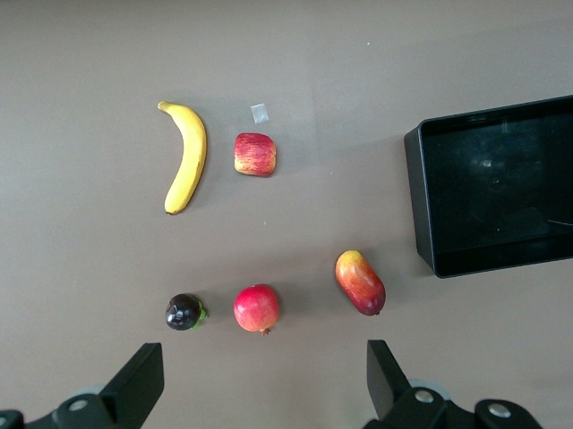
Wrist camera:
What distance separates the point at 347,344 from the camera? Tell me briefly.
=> The distance from the camera to the point at 347,344 is 65.2 centimetres.
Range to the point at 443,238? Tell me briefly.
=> From the viewpoint of this photo, the point at 443,238 is 61.9 centimetres away.
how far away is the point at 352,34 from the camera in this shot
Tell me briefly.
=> The estimated depth of the point at 352,34 from the camera is 57.5 centimetres.
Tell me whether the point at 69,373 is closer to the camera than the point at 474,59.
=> nope
